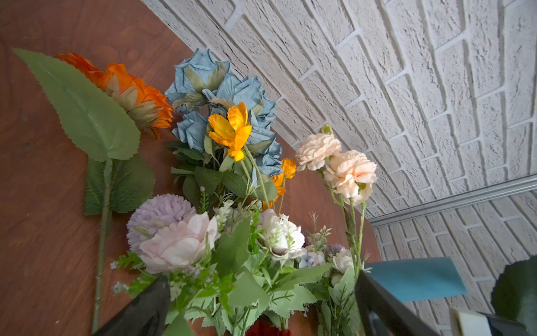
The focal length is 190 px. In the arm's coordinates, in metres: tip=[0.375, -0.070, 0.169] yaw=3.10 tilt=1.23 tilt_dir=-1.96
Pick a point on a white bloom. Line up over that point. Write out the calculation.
White bloom: pixel (282, 237)
Spot straight below the gripper: (206, 294)
Offset right in the image: about 0.066 m
Offset up in the image: about 0.048 m
Image right, in the arm's axes = (cos(yaw), sin(yaw)) = (cos(3.10), sin(3.10)) = (-0.999, 0.042)
Image up, in the arm's axes = (-sin(yaw), cos(yaw)) = (-0.042, -0.999)
Move = offset right * image right + offset up * image up = 0.066 * (-0.999, 0.042) + 0.048 * (-0.042, -0.999) = (-0.068, -0.045) m
New position = tip + move = (0.375, -0.070) + (-0.068, -0.045) = (0.307, -0.115) m
Length of the move = sqrt((-0.068)^2 + (-0.045)^2) = 0.082 m
Lined up before moving (within 0.02 m)? 0.082 >= 0.02, so no
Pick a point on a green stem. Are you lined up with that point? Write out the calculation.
Green stem: pixel (105, 217)
Spot straight below the gripper: (206, 294)
Offset right in the image: about -0.065 m
Offset up in the image: about 0.059 m
Image right, in the arm's axes = (cos(yaw), sin(yaw)) = (cos(3.10), sin(3.10)) = (-0.999, 0.042)
Image up, in the arm's axes = (-sin(yaw), cos(yaw)) = (-0.042, -0.999)
Move = offset right * image right + offset up * image up = -0.065 * (-0.999, 0.042) + 0.059 * (-0.042, -0.999) = (0.062, -0.062) m
New position = tip + move = (0.375, -0.070) + (0.062, -0.062) = (0.437, -0.132) m
Length of the move = sqrt(0.062^2 + (-0.062)^2) = 0.088 m
Lined up (within 0.02 m)? 0.088 >= 0.02, so no
